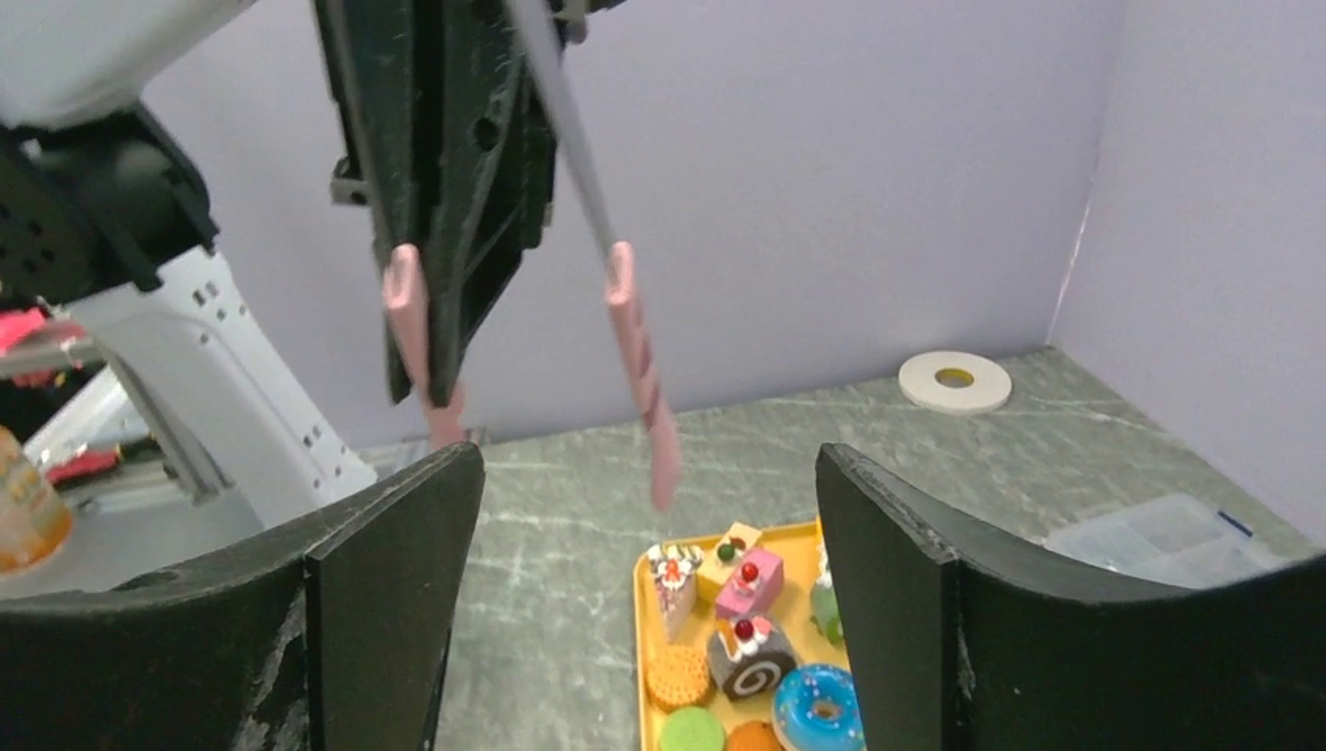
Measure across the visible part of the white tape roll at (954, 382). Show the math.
Real size ~ 12.0 cm
Opposite edges: (899, 378), (1011, 388)
Size in pixels = sqrt((1011 - 899)**2 + (388 - 378)**2) = 112 px
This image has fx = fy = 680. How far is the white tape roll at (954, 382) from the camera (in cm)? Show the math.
Depth = focal length * real size / size in pixels = 680 * 12.0 / 112 = 72.9 cm
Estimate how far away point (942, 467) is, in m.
0.670
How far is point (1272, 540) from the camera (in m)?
0.553
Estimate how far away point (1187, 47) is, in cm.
60.8
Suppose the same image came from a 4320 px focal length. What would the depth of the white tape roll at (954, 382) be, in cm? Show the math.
Depth = focal length * real size / size in pixels = 4320 * 12.0 / 112 = 462.9 cm
